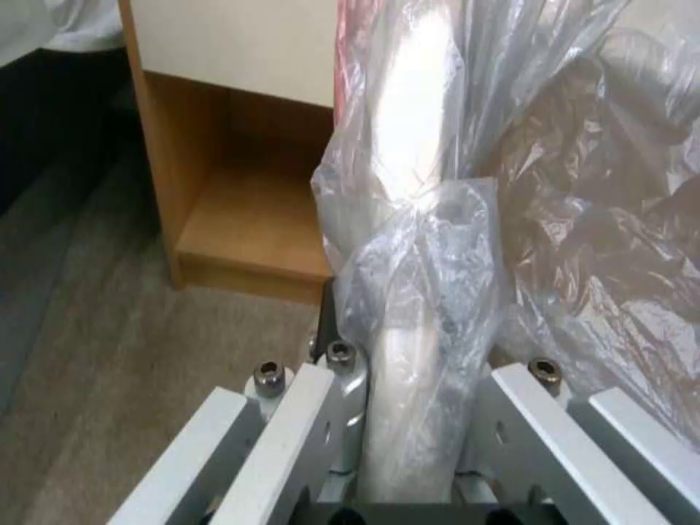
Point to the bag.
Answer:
[584, 218]

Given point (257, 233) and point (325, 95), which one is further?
point (257, 233)

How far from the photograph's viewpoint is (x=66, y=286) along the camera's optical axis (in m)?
0.565

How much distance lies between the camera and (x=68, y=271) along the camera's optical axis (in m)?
0.580

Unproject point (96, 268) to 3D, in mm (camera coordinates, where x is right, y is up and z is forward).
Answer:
(-424, -7, 591)

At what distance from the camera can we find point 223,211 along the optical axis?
2.060 feet

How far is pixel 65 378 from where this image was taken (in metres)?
0.483

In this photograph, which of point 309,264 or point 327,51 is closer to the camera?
point 327,51

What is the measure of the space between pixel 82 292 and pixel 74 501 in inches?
10.03

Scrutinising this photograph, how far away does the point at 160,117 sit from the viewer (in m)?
0.462

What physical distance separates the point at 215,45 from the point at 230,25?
0.087 ft

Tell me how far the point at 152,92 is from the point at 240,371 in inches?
11.90

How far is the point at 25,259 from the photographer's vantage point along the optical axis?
495mm

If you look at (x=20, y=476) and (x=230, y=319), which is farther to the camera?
(x=230, y=319)

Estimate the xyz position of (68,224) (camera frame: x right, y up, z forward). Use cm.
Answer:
(-49.0, 5.1, 61.5)

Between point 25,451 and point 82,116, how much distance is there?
0.319 m

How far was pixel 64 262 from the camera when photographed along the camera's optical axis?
58.9cm

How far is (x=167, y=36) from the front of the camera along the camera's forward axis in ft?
1.275
